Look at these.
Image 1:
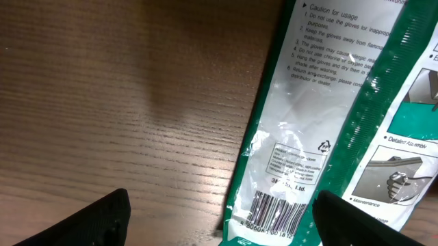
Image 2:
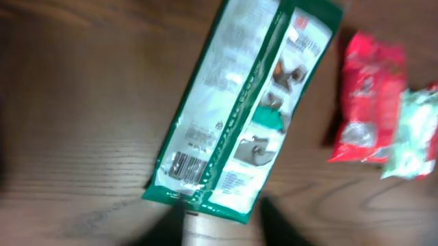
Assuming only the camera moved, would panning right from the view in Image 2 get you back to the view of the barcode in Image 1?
no
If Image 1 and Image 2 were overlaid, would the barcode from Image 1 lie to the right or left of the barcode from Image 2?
right
